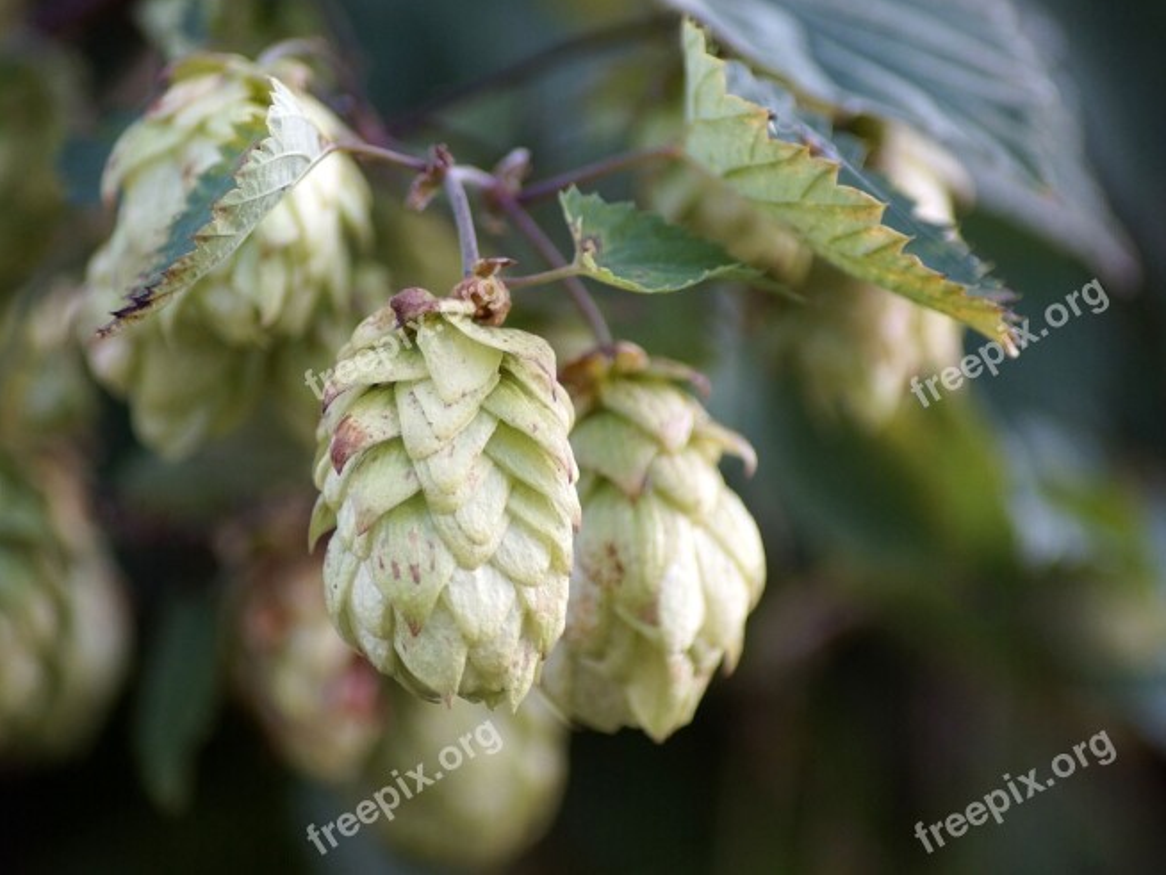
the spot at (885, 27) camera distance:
0.305 m
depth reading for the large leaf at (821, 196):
0.237 m
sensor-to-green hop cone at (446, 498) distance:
0.219 m
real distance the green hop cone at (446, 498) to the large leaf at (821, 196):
0.051 m
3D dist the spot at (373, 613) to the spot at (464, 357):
0.026 m
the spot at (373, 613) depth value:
0.222 m
